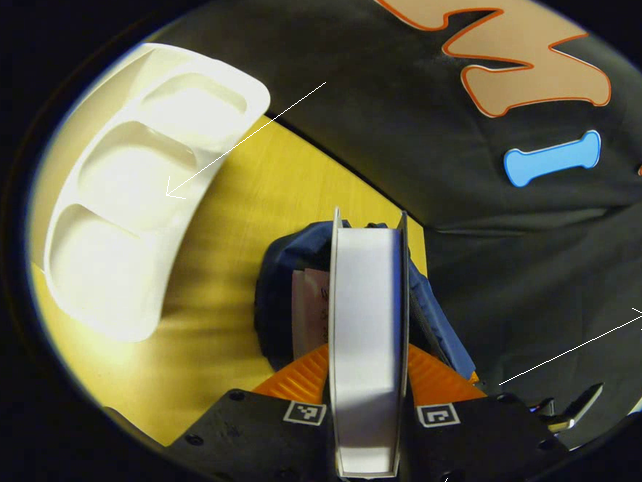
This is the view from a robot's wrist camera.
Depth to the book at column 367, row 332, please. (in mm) 105 mm
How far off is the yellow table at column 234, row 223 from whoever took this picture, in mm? 343 mm
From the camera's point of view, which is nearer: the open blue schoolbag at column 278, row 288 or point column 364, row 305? point column 364, row 305
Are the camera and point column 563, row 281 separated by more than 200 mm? yes
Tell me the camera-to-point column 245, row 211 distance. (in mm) 360 mm
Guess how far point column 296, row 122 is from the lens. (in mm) 394 mm
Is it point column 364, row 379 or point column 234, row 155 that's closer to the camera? point column 364, row 379
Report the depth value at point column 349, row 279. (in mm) 117 mm
